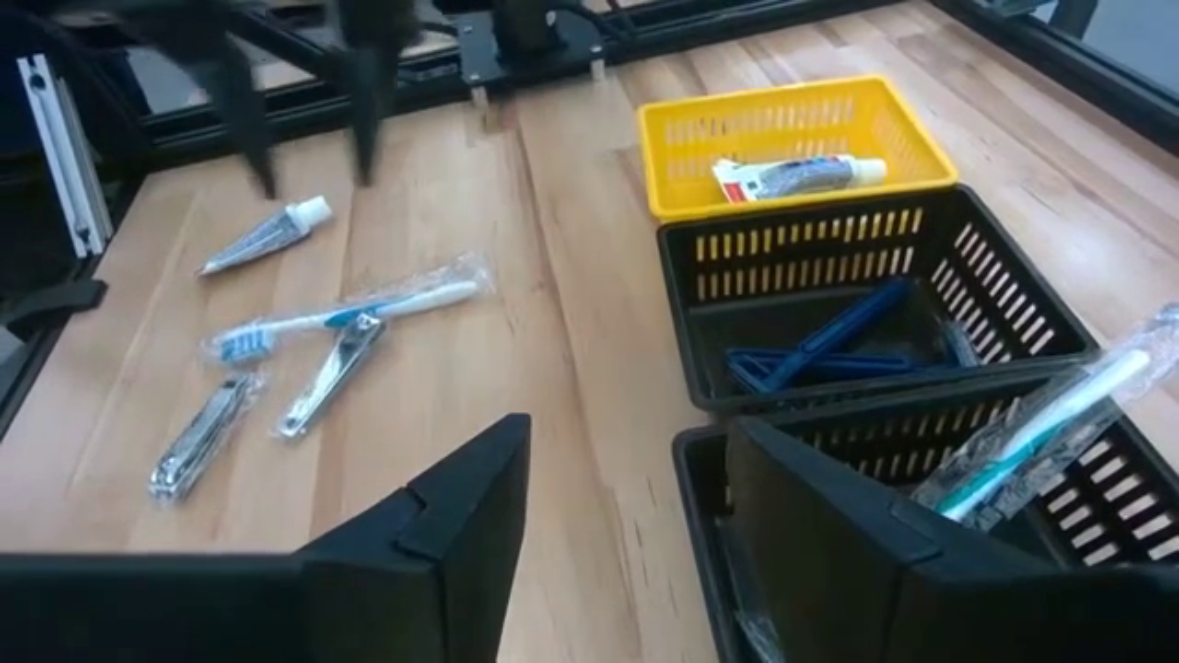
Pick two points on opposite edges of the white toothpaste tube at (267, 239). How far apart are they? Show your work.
Actual size ~ 8.5 cm
Edges: (222, 270), (325, 201)
Size in pixels = sqrt((325 - 222)**2 + (270 - 201)**2) = 124 px
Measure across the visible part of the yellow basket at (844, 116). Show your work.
Actual size ~ 15.7 cm
Edges: (646, 164), (923, 129)
Size in pixels = sqrt((923 - 646)**2 + (164 - 129)**2) = 279 px
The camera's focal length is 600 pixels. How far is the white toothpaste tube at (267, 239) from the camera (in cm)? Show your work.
Distance = focal length * actual size / size in pixels = 600 * 8.5 / 124 = 41.1 cm
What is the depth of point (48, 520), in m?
0.30
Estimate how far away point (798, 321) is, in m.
0.32
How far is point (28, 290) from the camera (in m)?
0.43
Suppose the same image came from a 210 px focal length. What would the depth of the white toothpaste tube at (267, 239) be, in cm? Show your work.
Distance = focal length * actual size / size in pixels = 210 * 8.5 / 124 = 14.4 cm
